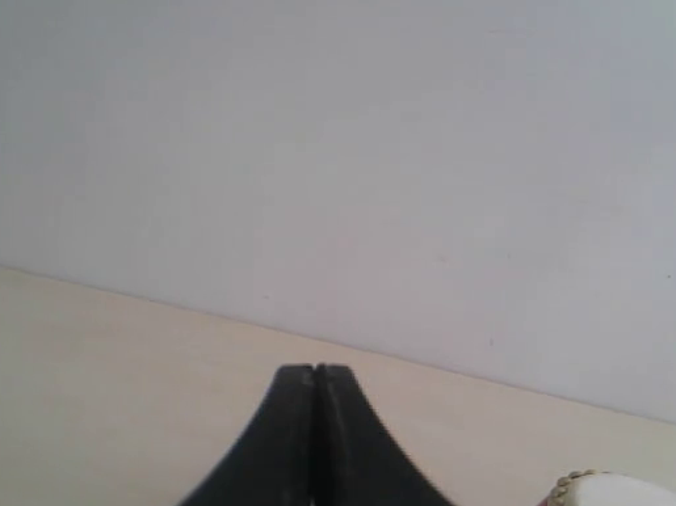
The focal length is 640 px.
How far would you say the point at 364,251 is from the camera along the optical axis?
668mm

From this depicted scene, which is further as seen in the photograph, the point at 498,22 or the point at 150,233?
the point at 150,233

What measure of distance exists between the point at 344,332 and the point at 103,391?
0.268m

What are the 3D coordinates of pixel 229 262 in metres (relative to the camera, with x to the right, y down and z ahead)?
(-0.115, 0.010, 0.677)

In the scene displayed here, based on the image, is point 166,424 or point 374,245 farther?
point 374,245

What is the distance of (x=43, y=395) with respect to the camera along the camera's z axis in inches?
19.99

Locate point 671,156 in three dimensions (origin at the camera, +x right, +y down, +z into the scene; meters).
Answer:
(0.313, -0.091, 0.624)

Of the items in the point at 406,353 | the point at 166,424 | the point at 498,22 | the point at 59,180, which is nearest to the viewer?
the point at 166,424

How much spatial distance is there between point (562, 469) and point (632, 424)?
0.552ft

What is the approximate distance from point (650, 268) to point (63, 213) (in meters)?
0.600

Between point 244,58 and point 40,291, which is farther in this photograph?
point 40,291

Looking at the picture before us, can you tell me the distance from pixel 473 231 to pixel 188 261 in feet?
0.973

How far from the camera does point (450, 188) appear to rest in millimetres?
640

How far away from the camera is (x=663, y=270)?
26.37 inches

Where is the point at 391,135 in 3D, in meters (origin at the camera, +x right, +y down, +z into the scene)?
(0.052, -0.113, 0.621)

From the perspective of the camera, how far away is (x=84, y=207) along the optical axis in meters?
0.656

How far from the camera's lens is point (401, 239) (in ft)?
2.173

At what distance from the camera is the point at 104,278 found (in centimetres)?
68.8

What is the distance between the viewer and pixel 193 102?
612 millimetres

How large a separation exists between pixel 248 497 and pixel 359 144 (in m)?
0.567

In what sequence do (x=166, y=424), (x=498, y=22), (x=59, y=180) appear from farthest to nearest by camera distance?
(x=59, y=180) > (x=498, y=22) > (x=166, y=424)

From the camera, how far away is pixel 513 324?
698 millimetres

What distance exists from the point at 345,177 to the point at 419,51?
13.6cm
